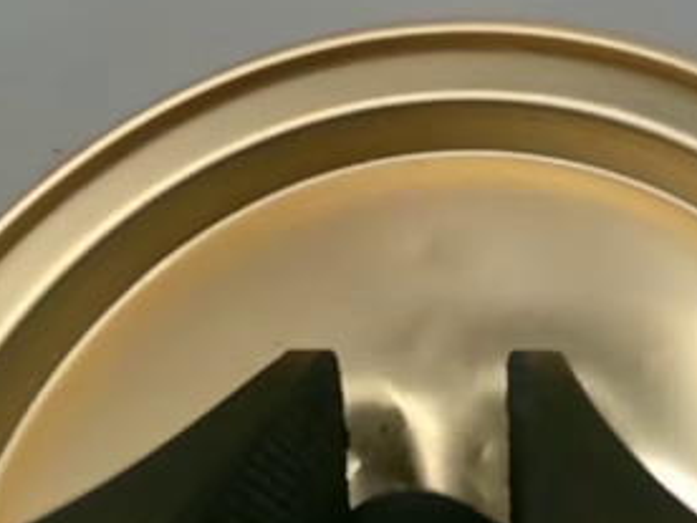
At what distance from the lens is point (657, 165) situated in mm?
142

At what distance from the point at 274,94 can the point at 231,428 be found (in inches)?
2.55

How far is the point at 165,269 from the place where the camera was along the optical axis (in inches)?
6.27

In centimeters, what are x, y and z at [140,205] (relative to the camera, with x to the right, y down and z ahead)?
(-3.0, -0.9, 15.3)

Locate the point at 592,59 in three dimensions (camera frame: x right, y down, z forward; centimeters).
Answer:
(3.6, -3.0, 14.2)

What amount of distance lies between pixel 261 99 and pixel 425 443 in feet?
0.187

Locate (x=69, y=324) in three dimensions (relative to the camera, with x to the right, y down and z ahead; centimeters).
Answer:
(-4.1, 0.9, 15.8)

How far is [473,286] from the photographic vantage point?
150 mm

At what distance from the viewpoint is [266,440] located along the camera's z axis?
0.102 metres

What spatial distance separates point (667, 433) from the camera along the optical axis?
139 mm

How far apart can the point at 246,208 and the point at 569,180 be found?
0.051m

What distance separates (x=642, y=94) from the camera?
139 mm

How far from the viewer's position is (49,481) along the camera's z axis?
156mm

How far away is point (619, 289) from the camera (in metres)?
0.145

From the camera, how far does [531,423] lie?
0.324ft

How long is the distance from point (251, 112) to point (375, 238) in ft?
0.088
